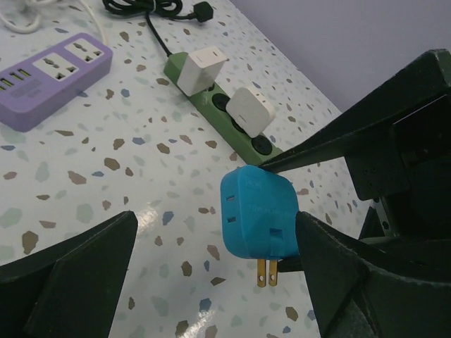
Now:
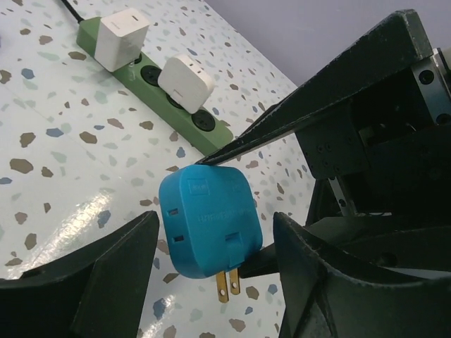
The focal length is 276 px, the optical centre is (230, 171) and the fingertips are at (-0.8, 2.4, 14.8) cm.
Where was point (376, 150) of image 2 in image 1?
[416, 170]
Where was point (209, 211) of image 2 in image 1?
[259, 204]
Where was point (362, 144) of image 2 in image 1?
[404, 165]
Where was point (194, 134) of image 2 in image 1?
[252, 156]
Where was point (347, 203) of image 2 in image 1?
[390, 225]
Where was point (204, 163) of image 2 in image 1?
[260, 167]
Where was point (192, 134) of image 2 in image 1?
[250, 156]
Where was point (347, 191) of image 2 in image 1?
[390, 213]
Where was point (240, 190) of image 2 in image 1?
[288, 197]
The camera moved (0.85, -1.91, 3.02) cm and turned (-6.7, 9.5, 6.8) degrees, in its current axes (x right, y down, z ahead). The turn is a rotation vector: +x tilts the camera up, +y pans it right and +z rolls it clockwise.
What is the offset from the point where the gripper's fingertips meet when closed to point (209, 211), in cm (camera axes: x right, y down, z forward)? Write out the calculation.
Same point in image 1: (259, 204)
Lens distortion: small
With the camera's turn undone = (259, 204) rotated by (6.7, -9.5, -6.8) degrees = (215, 171)
Disparity in y = 171 - 211 = -40 px
Pixels from centre = 171 - 171 = 0 px
Depth = (focal length * move down - pixels from centre * move ahead) / disparity = (276 * (-1.91) - 0 * 3.02) / (-40) = (-527.16 - 0) / (-40) = -527.16 / (-40) = 13.2 cm
Right of the camera = (x - centre x) * depth / focal length = (209 - 230) * 13.2 / 276 = -1.0 cm
Down from the camera = (y - centre y) * depth / focal length = (211 - 171) * 13.2 / 276 = 1.9 cm
Offset = (right, down, depth) - fingertips = (-1.0, 1.9, 13.2) - (-0.8, 2.4, 14.8) = (-0.2, -0.5, -1.6) cm
If I closed now, would that point be between the fingertips? maybe
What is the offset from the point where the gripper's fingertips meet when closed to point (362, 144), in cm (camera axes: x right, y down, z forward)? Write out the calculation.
Same point in image 1: (404, 165)
Lens distortion: small
With the camera's turn undone = (404, 165) rotated by (6.7, -9.5, -6.8) degrees = (344, 118)
Disparity in y = 118 - 144 = -26 px
Pixels from centre = 118 - 171 = -53 px
Depth = (focal length * move down - pixels from centre * move ahead) / disparity = (276 * (-1.91) - (-53) * 3.02) / (-26) = (-527.16 - (-160.06)) / (-26) = -367.1 / (-26) = 14.1 cm
Right of the camera = (x - centre x) * depth / focal length = (362 - 230) * 14.1 / 276 = 6.7 cm
Down from the camera = (y - centre y) * depth / focal length = (144 - 171) * 14.1 / 276 = -1.4 cm
Offset = (right, down, depth) - fingertips = (6.7, -1.4, 14.1) - (-0.8, 2.4, 14.8) = (7.5, -3.8, -0.7) cm
If I closed now, would that point be between the fingertips? no
